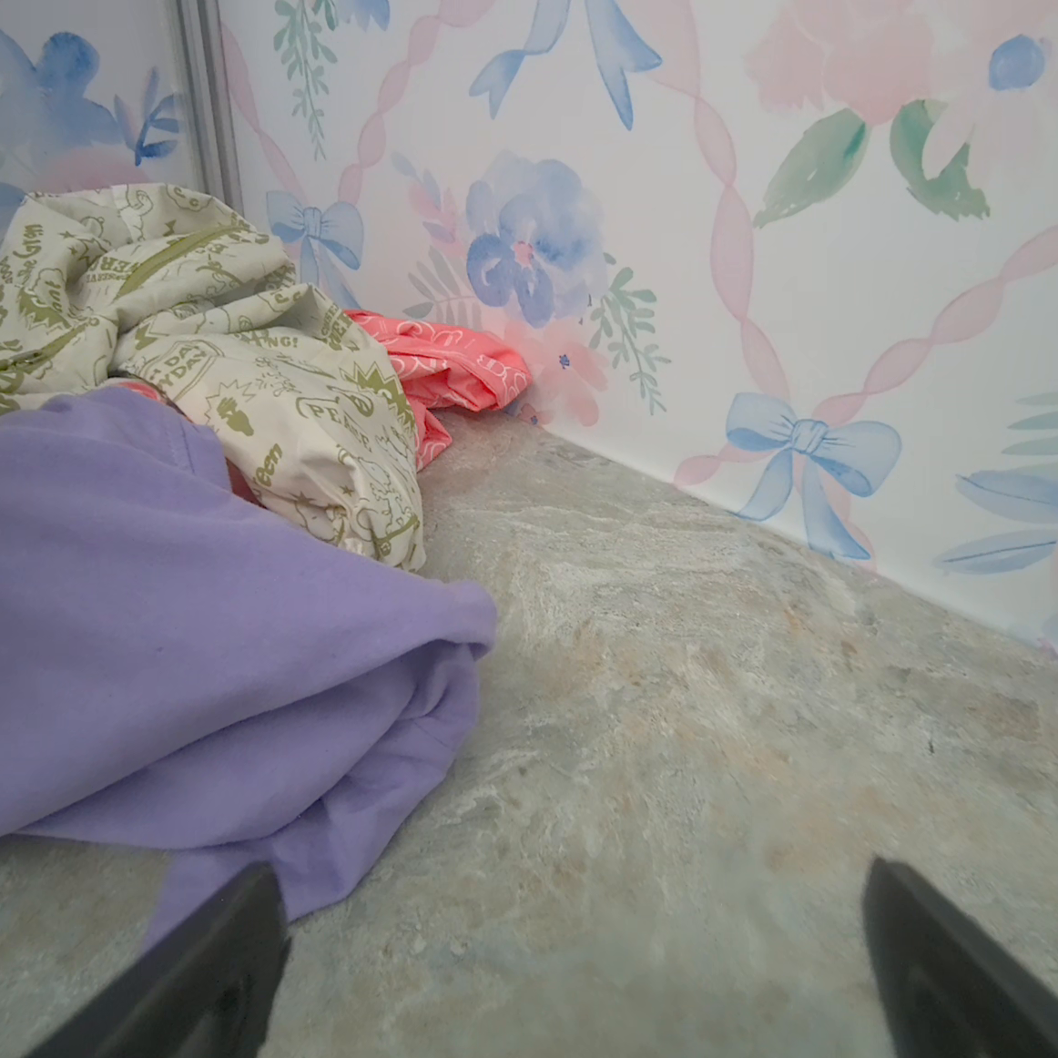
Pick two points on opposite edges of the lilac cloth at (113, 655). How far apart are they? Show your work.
True span ≈ 18.5 cm
Edge pixels: (78, 839), (161, 405)
Span in the image = √((161 − 78)² + (839 − 405)²) = 442 px
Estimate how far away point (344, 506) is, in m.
0.33
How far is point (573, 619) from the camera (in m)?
0.41
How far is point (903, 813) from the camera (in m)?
0.34
